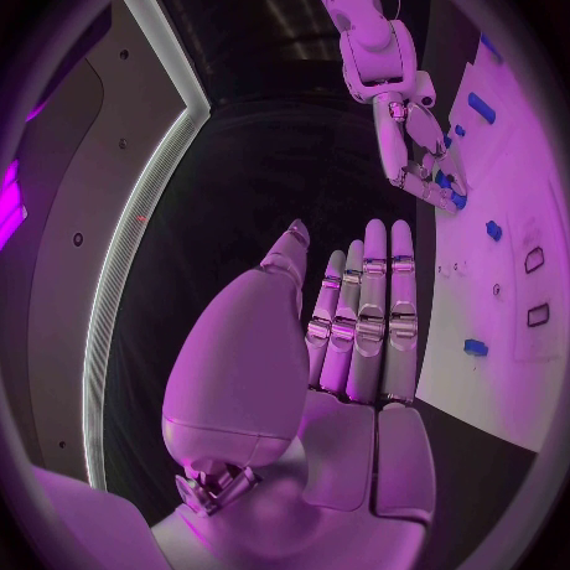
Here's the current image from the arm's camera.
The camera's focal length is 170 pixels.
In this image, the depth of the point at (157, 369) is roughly 24.4 in.
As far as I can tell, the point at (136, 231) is 35.7 in from the camera.
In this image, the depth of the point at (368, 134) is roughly 28.1 in.
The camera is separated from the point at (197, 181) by 35.6 in.
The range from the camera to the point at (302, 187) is 27.6 in.
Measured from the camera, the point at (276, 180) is 29.3 in away.
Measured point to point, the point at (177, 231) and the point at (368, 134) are 44.7 in apart.
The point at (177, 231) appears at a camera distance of 32.5 in.
